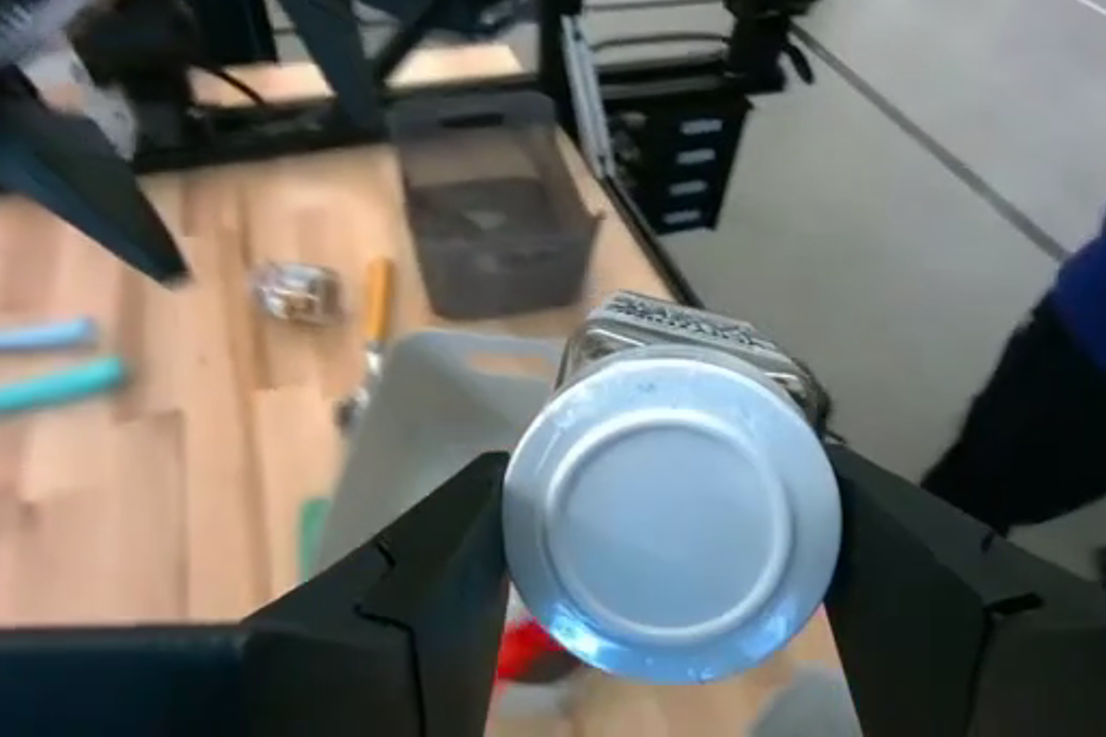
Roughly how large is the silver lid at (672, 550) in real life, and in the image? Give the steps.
True size ≈ 4.5 cm
Edges: (672, 345), (672, 682)
Size in pixels = 682 - 345 = 337 px
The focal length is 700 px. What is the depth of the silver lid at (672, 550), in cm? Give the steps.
Depth = focal length * true size / size in pixels = 700 * 4.5 / 337 = 9.3 cm
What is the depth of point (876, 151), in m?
2.294
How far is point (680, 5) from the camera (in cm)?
306.7
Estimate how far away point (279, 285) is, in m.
0.494
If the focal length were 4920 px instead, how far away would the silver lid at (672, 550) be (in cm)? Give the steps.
Depth = focal length * true size / size in pixels = 4920 * 4.5 / 337 = 65.7 cm
